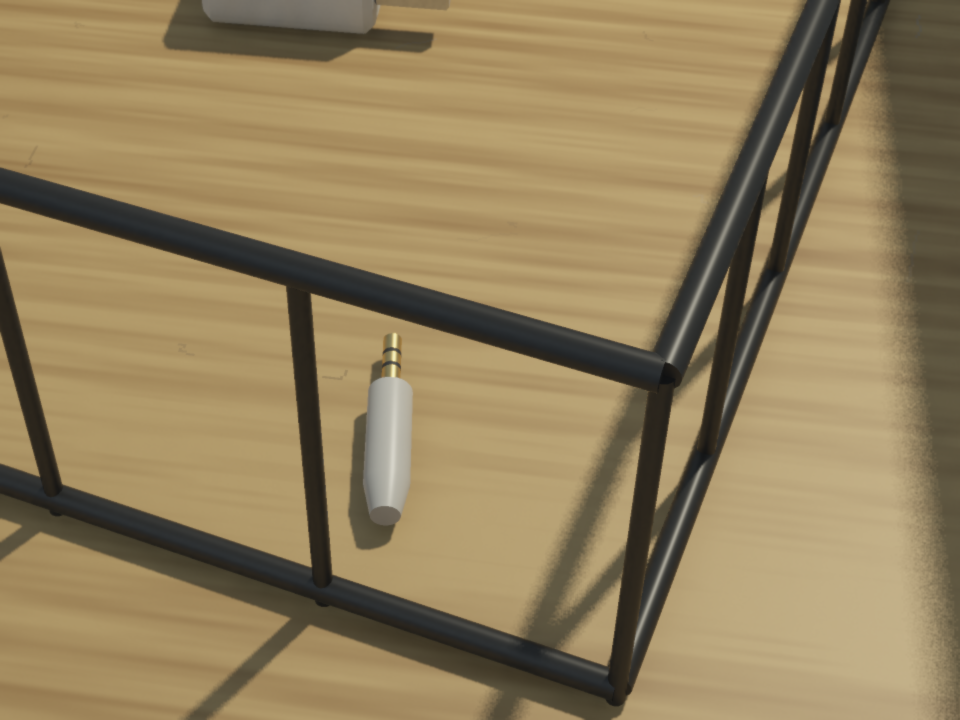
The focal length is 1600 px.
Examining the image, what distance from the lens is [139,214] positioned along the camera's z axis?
0.214 meters

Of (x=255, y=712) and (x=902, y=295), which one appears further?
(x=902, y=295)

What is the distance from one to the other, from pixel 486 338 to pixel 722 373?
0.243ft

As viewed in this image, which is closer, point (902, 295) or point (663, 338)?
point (663, 338)

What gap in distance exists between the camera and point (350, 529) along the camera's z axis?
27.4 cm

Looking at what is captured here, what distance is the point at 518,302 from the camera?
314 mm

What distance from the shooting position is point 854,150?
349 mm

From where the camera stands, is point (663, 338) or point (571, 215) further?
point (571, 215)

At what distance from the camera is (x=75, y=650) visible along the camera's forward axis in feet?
0.839

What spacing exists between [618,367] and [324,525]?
0.227ft

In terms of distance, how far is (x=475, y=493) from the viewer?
0.280 meters

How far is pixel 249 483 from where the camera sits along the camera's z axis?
0.920 feet

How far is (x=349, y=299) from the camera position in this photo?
20.7 cm

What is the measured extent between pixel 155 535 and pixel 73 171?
0.346 ft

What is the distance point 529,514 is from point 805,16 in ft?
0.311

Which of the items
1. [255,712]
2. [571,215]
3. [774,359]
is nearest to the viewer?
[255,712]

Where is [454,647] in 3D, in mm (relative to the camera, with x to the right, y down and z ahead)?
(-4, 46, 255)

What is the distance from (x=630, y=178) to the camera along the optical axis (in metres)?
0.341

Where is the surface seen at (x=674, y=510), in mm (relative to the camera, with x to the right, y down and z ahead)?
(33, 26, 271)

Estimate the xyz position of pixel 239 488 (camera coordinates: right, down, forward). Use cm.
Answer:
(-4.2, 2.2, 28.0)

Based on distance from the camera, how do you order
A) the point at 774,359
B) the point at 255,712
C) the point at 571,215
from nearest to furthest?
the point at 255,712
the point at 774,359
the point at 571,215

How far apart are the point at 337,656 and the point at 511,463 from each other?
0.050 metres

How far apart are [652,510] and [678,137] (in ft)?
0.503
